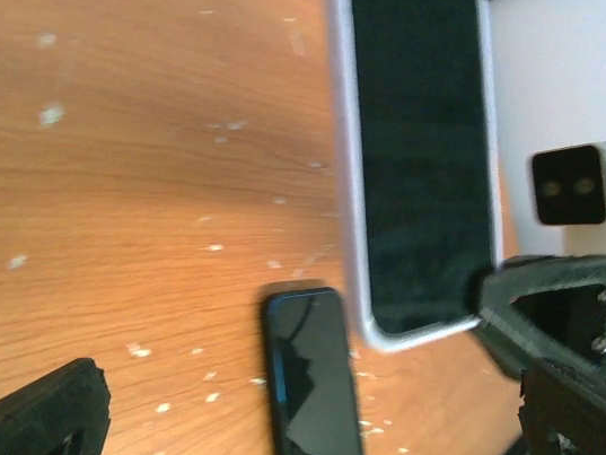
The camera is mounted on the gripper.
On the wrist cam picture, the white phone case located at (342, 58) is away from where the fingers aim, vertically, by 6.0 centimeters up.
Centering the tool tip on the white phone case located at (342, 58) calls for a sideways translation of 0.9 centimeters right.
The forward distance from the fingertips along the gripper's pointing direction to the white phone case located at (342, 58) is 8.5 centimeters.
